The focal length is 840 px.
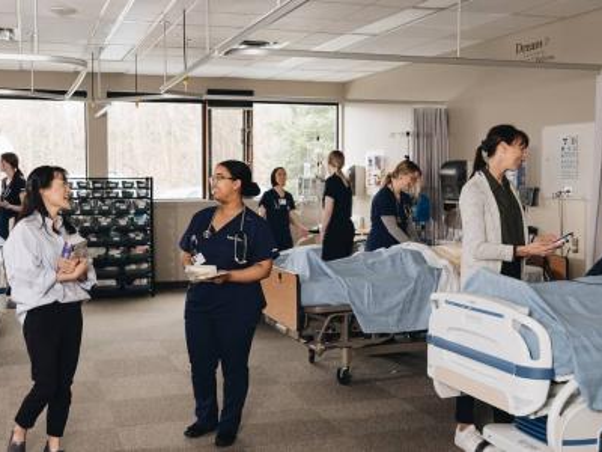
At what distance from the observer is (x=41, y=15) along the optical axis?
6331 mm

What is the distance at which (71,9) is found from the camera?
20.3 feet

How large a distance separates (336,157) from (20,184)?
2.85 m

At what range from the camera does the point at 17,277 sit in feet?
11.4

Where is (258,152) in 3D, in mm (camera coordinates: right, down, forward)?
(-544, -926, 10658)

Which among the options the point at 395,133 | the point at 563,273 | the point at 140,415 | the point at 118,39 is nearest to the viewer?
the point at 140,415

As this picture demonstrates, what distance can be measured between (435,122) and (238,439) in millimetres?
4517

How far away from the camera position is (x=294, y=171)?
10875 mm

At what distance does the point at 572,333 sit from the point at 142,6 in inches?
163

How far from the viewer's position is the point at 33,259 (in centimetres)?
345

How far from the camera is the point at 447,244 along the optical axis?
6.32 metres

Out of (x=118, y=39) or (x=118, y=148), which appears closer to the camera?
(x=118, y=39)

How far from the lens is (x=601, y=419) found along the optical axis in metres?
3.13

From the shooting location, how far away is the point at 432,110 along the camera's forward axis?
26.1ft

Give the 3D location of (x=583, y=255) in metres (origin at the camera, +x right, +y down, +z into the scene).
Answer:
(2.14, 0.22, 6.38)

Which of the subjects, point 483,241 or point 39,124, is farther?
point 39,124

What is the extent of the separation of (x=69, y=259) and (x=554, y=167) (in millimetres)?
4355

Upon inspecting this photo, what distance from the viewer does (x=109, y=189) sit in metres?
9.33

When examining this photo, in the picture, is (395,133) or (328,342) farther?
(395,133)

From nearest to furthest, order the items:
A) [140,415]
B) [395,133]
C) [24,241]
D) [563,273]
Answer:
[24,241] < [140,415] < [563,273] < [395,133]

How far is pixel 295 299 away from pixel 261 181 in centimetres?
591

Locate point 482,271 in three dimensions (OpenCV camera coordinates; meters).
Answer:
(0.79, 0.20, 3.64)

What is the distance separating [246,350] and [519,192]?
12.2 ft
